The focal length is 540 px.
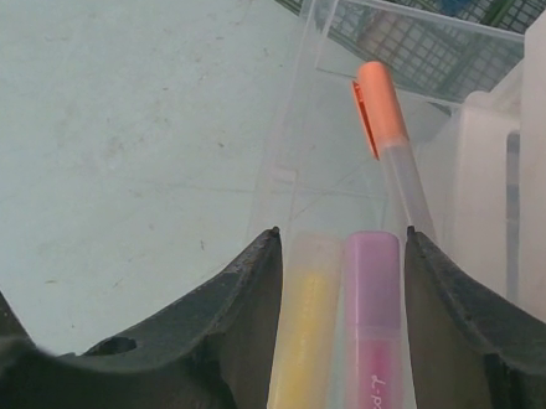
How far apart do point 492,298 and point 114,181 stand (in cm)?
33.0

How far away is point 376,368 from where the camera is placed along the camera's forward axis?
0.208 meters

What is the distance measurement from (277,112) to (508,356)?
36.4 centimetres

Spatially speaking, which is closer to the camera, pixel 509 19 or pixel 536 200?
pixel 536 200

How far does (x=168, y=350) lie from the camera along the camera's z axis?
0.076 meters

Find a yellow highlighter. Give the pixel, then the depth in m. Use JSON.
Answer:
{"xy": [309, 342], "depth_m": 0.213}

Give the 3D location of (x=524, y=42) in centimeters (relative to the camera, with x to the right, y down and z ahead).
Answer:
(11.0, -7.1, 21.8)

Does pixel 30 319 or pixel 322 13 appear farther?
pixel 30 319

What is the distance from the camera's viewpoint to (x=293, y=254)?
0.743ft

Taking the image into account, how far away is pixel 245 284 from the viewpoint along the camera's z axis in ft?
0.341

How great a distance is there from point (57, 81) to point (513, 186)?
323 mm

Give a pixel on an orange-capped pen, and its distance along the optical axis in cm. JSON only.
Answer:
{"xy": [381, 117], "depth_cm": 24.0}

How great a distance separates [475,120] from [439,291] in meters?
0.201

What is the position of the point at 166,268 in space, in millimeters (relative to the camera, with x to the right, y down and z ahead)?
(-69, 42, 371)

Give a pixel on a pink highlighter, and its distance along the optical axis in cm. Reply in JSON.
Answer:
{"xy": [372, 329], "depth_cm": 21.3}

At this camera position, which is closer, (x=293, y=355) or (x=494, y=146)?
(x=293, y=355)

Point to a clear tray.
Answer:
(412, 16)

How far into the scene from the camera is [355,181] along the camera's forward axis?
40.5 centimetres

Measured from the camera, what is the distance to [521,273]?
0.597 ft

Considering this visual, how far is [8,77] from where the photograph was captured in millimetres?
403

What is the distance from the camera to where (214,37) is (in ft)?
1.415
